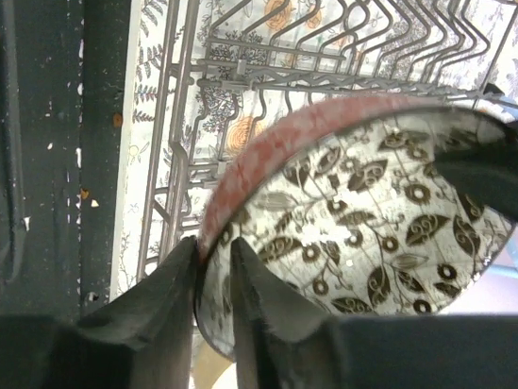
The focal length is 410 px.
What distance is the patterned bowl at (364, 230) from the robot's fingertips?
74 millimeters.
